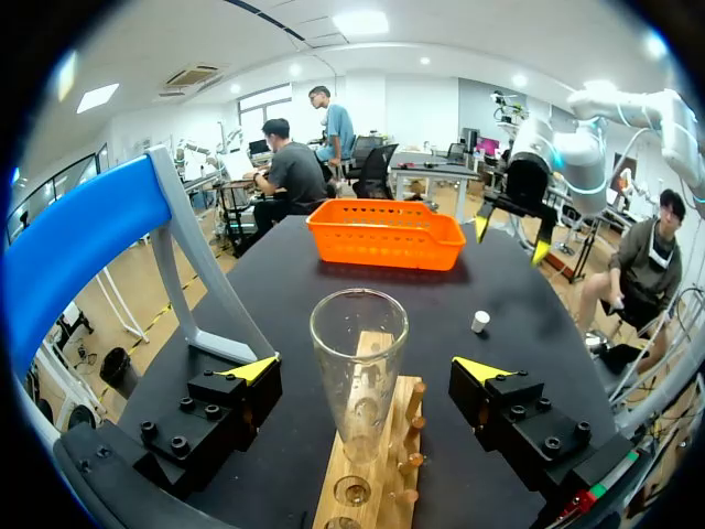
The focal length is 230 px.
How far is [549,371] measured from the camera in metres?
0.229

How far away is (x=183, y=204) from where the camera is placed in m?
0.153

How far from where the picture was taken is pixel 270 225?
189.1 cm

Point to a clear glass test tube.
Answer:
(358, 365)

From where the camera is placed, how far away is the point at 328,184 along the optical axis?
1.849m

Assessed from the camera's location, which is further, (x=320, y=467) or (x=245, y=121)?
(x=245, y=121)

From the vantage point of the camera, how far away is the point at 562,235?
2.582 m

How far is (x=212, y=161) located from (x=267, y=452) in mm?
2772

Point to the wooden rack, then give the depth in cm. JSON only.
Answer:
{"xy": [386, 442], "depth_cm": 16.7}

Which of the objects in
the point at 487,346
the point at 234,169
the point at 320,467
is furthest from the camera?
the point at 234,169

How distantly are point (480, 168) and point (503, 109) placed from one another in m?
2.705

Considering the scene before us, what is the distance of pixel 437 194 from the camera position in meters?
3.695

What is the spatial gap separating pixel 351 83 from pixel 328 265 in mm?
5221

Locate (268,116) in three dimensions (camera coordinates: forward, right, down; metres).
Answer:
(4.433, -2.367, -3.944)

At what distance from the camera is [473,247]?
0.518 metres

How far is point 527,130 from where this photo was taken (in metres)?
0.316

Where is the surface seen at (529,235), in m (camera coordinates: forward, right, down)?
(2.433, 2.122, -0.522)

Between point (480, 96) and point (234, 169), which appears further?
point (480, 96)

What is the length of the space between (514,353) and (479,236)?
0.590 ft
